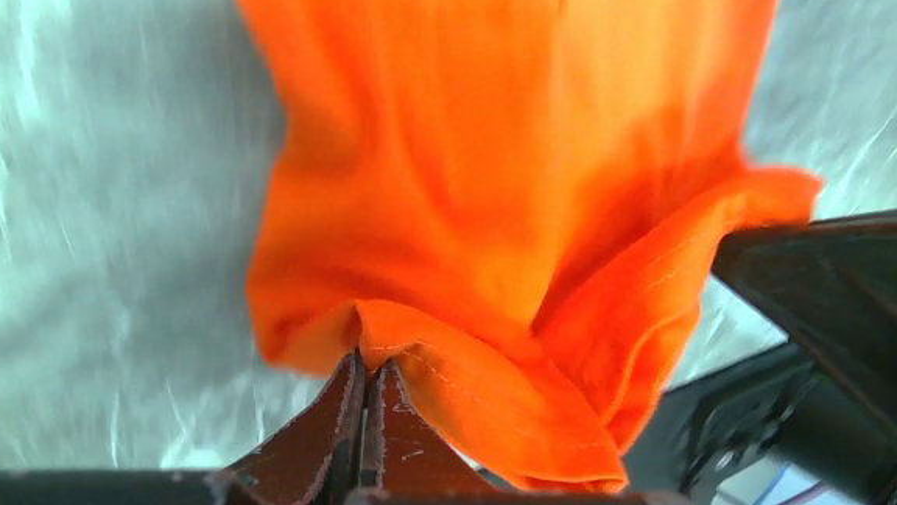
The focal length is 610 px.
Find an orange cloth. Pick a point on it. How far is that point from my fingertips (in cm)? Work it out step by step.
Where the fingertips would meet: at (372, 369), depth ≈ 14.9 cm
Orange cloth: at (511, 183), depth ≈ 18.5 cm
Ahead = object depth − fingertip depth = 18.5 − 14.9 = 3.6 cm
Right of the fingertips ≈ 4.1 cm
Down from the fingertips ≈ -5.2 cm
Total distance = √(ahead² + right² + down²) = √(3.6² + 4.1² + (-5.2)²) = 7.5 cm
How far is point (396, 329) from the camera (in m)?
0.145
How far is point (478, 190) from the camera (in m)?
0.181
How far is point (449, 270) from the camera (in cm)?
18.3
